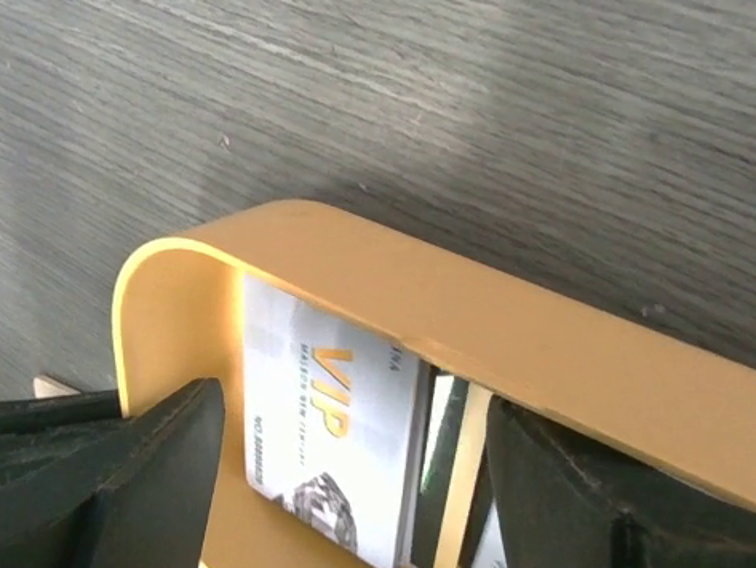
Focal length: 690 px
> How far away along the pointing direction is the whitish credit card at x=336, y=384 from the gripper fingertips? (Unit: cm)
1.2 centimetres
